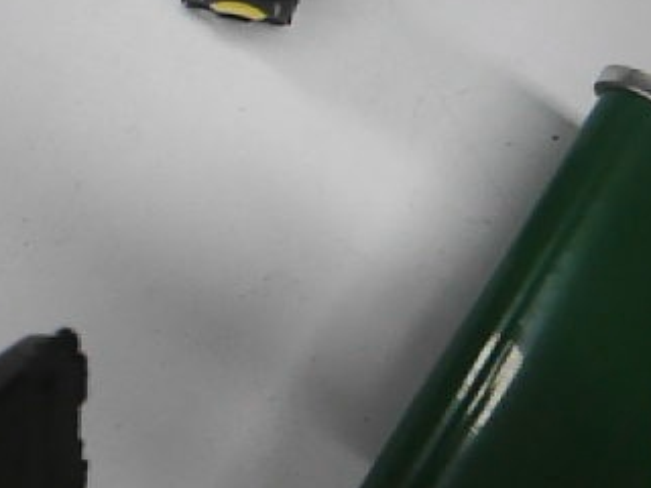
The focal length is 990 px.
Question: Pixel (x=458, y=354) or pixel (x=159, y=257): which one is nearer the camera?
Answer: pixel (x=458, y=354)

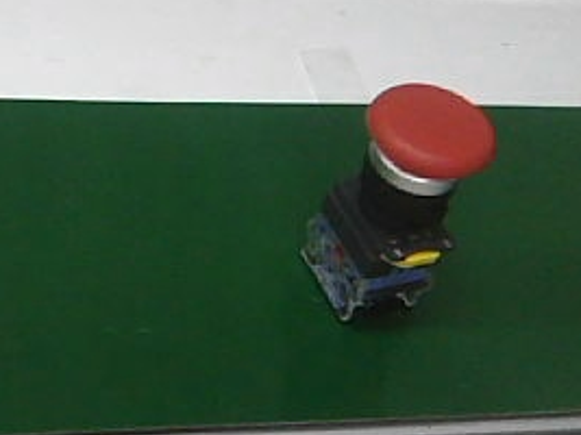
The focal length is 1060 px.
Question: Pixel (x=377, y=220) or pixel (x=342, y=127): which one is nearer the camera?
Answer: pixel (x=377, y=220)

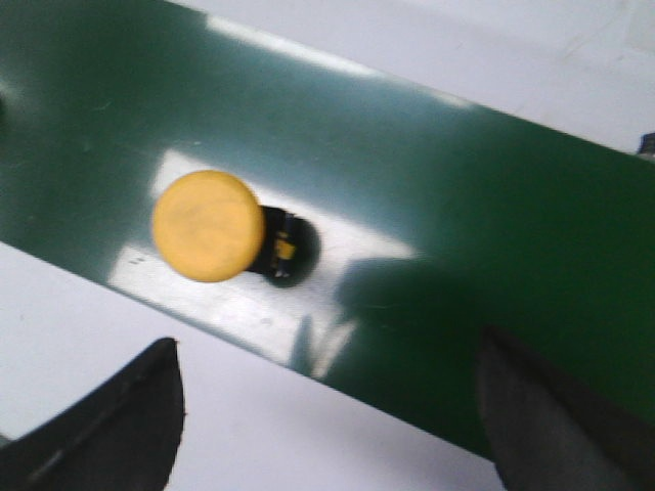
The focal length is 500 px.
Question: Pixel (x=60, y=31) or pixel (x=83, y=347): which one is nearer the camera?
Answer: pixel (x=60, y=31)

